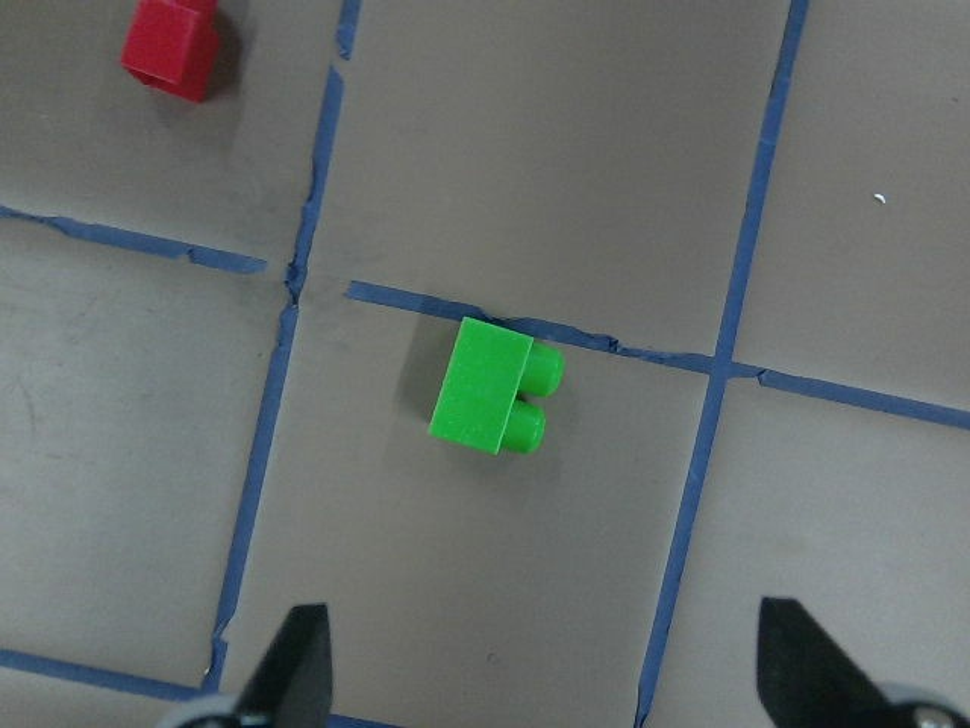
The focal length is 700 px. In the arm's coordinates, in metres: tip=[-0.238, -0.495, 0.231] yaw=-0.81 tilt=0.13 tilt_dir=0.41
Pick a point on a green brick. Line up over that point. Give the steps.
Green brick: pixel (493, 387)
Spot straight below the gripper: (492, 474)
Offset right in the picture ≈ 0.000 m
Offset up in the picture ≈ 0.050 m
Picture right, in the arm's axes = (cos(yaw), sin(yaw)) = (cos(-0.81), sin(-0.81)) = (0.689, -0.724)
Picture up, in the arm's axes = (-sin(yaw), cos(yaw)) = (0.724, 0.689)
Move = offset right * picture right + offset up * picture up = 0.000 * (0.689, -0.724) + 0.050 * (0.724, 0.689) = (0.036, 0.034) m
New position = tip + move = (-0.238, -0.495) + (0.036, 0.034) = (-0.202, -0.461) m
Length of the move = sqrt(0.036^2 + 0.034^2) = 0.050 m
Lined up already (within 0.02 m)? 0.050 >= 0.02, so no
